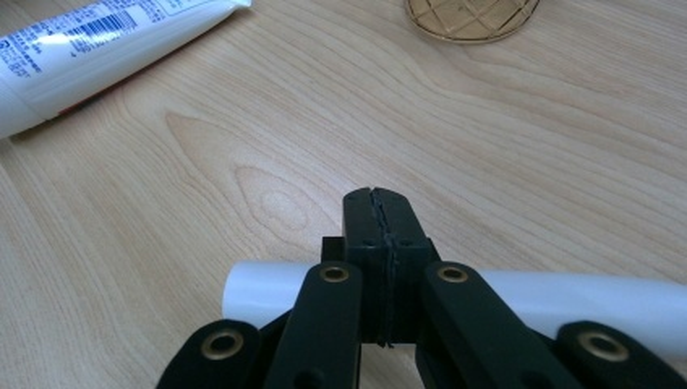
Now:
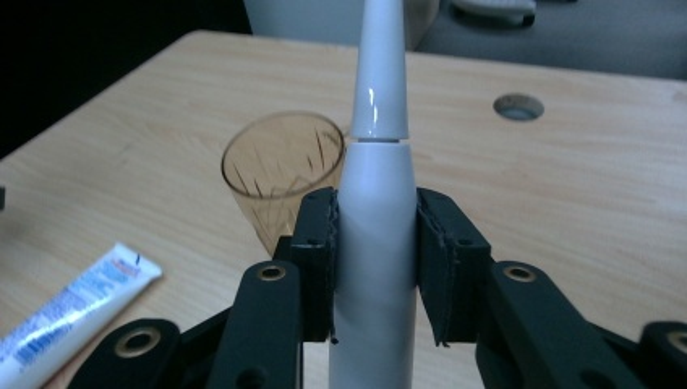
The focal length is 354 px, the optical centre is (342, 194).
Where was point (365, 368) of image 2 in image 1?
out of view
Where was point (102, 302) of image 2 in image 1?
[175, 11]
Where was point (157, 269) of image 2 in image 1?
[246, 2]
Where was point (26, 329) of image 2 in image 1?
[82, 13]
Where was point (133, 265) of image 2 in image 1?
out of view
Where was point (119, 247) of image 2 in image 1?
out of view
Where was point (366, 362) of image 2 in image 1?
out of view
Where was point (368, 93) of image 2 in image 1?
out of view
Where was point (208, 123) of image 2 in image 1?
out of view
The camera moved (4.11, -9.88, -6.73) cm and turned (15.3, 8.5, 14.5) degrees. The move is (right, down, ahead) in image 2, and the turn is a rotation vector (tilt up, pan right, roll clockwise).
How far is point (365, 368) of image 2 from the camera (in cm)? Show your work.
Match in image 1: out of view, so can't triangulate
Estimated depth ≈ 9.6 cm
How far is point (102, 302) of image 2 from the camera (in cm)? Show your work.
Match in image 1: (175, 11)
Lens distortion: small
Without the rotation = (175, 11) rotated by (-15.3, -8.5, -14.5) degrees = (93, 160)
Shift in y = 160 - 302 = -142 px
Pixels from centre = 160 - 194 = -34 px
Depth = (focal length * move down - pixels from centre * move ahead) / shift = (354 * (-9.88) - (-34) * (-6.73)) / (-142) = (-3497.52 - 228.82) / (-142) = -3726.34 / (-142) = 26.2 cm
